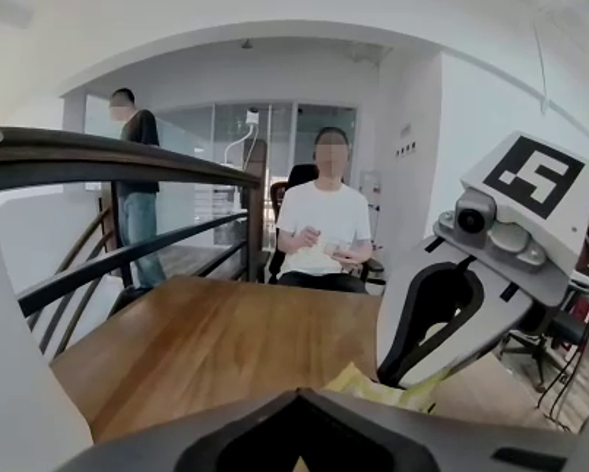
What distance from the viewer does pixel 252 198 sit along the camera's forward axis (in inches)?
56.82

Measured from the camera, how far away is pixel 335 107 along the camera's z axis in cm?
314.0

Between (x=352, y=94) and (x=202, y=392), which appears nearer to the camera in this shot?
(x=202, y=392)

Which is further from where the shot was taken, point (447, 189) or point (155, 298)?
point (447, 189)

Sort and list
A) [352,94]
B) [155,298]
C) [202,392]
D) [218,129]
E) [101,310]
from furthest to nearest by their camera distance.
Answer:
[218,129] > [352,94] > [101,310] > [155,298] > [202,392]

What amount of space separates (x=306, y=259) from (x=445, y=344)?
95.8cm

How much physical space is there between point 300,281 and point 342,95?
311.4 cm

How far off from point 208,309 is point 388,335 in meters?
0.290

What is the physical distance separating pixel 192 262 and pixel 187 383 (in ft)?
10.089

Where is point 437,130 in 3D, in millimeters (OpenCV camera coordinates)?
(965, -755, 1334)

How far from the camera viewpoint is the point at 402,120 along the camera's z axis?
76.51 inches

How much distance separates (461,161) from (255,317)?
1652 millimetres

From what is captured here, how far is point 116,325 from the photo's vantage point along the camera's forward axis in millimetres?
252

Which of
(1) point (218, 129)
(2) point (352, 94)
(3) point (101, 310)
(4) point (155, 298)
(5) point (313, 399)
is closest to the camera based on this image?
(5) point (313, 399)

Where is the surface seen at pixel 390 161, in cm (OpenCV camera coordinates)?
(99.5, -80.2, 220.4)

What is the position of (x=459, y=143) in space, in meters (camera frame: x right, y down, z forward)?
(1.089, -0.658, 1.267)

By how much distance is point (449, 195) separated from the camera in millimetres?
1332

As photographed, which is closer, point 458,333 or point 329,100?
point 458,333

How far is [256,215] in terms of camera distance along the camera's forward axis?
146.9cm

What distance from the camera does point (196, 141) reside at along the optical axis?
11.753ft

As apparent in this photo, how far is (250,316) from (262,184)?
1.377m

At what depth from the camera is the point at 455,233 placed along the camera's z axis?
5.49 inches

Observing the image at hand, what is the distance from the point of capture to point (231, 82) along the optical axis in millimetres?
3131
